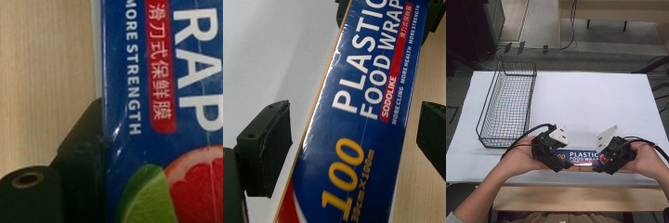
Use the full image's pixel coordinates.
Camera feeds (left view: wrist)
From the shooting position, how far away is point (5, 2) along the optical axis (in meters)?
0.205

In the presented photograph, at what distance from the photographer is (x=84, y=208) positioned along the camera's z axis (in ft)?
0.230

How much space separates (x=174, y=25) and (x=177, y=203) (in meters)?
0.033

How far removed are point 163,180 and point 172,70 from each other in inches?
0.80

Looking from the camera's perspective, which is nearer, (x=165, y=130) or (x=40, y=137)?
(x=165, y=130)

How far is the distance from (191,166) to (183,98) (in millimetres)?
12

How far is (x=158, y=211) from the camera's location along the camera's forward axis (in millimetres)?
61

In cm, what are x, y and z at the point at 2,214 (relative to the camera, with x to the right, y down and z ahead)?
(-1.7, 1.7, 6.1)

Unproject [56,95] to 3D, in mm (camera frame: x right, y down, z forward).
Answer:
(-27, -9, 188)

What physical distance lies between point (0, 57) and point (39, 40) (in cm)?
2.2

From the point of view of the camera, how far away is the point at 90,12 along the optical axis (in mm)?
191

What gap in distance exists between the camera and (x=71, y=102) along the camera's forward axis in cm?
18.5

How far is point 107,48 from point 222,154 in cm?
2.9

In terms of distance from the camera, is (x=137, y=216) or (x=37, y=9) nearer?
(x=137, y=216)

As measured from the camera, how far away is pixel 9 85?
0.643 feet

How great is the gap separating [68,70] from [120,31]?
4.94 inches

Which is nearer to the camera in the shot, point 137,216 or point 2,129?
point 137,216

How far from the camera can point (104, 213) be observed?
69 mm

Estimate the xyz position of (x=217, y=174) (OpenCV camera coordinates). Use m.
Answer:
(0.019, 0.011, 0.058)

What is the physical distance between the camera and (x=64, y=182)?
6.8 centimetres

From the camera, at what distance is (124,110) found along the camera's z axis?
6.3 cm
